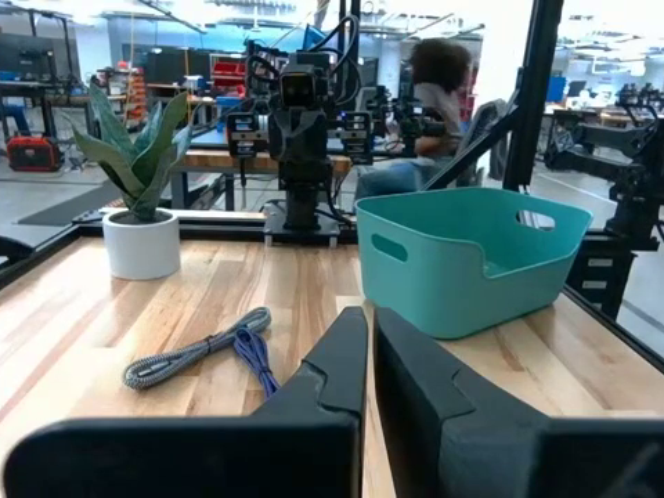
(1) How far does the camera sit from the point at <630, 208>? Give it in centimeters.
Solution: The depth is 78.7 centimeters.
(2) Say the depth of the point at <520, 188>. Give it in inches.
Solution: 29.6 inches from the camera.
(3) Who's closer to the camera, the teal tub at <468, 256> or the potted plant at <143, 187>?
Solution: The teal tub sits closer.
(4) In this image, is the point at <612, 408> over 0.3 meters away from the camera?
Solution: Yes
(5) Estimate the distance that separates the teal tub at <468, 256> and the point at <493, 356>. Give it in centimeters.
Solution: Best guess: 11.0 centimeters.
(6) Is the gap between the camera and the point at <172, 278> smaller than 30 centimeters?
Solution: No
